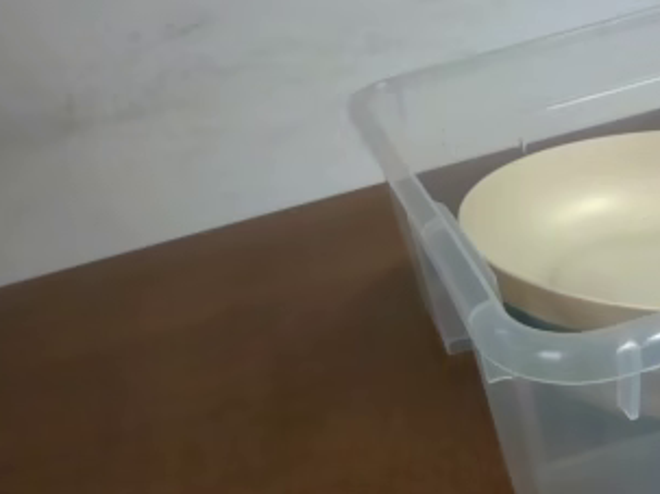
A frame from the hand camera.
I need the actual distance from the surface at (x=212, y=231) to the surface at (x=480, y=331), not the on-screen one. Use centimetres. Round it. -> That's roughly 46 centimetres.
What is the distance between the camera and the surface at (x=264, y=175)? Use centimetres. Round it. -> Depth: 62 centimetres.
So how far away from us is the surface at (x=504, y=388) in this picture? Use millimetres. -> Maybe 206 millimetres.
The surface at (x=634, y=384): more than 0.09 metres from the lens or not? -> yes
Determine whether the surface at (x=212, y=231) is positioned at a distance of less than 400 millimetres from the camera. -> no
